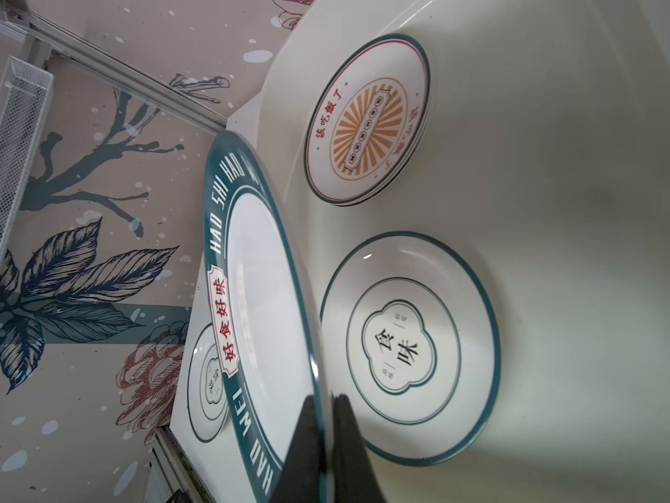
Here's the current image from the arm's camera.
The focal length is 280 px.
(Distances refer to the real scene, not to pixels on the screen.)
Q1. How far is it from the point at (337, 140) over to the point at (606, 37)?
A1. 0.242 m

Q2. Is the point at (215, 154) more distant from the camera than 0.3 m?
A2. No

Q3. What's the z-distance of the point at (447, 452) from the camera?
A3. 0.202 m

